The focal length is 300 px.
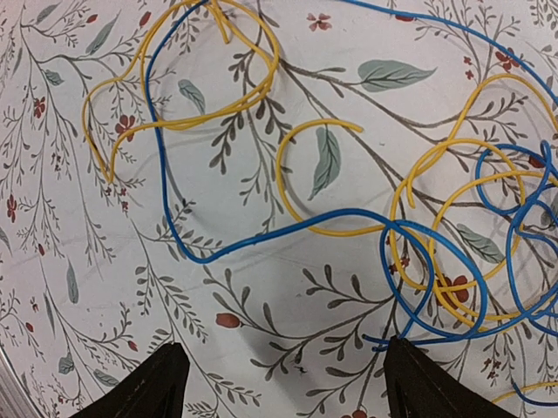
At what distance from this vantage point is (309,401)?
114 mm

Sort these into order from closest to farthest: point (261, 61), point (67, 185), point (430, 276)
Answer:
point (430, 276) → point (261, 61) → point (67, 185)

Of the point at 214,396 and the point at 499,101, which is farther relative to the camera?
the point at 214,396

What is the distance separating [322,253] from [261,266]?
2.5cm

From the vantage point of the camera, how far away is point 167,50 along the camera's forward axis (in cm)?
12.3

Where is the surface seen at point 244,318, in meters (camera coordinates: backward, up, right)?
(-0.118, -0.047, -0.015)

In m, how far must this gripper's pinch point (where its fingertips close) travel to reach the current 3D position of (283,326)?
0.022

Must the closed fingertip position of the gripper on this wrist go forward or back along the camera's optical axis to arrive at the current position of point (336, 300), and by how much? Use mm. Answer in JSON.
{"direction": "forward", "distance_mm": 18}

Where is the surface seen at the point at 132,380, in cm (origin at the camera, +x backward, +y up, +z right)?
(-6.6, -4.9, -4.2)

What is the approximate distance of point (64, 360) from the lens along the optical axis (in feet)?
0.472

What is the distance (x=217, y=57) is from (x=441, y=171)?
0.345 feet

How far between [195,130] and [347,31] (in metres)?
0.077

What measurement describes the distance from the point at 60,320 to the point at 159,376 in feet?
0.406

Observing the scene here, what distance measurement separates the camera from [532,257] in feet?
0.310

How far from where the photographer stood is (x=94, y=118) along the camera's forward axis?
13.2 cm

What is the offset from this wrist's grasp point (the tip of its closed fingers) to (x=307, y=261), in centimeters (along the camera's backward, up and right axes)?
(-2.0, 3.1, 0.9)

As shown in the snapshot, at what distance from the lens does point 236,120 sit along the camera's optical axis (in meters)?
0.117

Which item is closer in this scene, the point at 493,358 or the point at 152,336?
the point at 493,358

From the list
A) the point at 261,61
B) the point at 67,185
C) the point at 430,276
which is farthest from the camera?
the point at 67,185

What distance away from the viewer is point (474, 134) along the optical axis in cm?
9.9

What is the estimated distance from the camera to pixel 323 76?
0.110 m

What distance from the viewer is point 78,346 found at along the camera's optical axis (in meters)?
0.140

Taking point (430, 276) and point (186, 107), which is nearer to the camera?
point (430, 276)

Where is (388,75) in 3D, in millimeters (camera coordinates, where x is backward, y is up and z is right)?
(-105, 52, 43)

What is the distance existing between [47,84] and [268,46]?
0.150 meters

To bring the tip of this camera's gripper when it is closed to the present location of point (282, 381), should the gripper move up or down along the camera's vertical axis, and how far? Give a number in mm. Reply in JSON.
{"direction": "down", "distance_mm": 25}

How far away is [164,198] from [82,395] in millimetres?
160
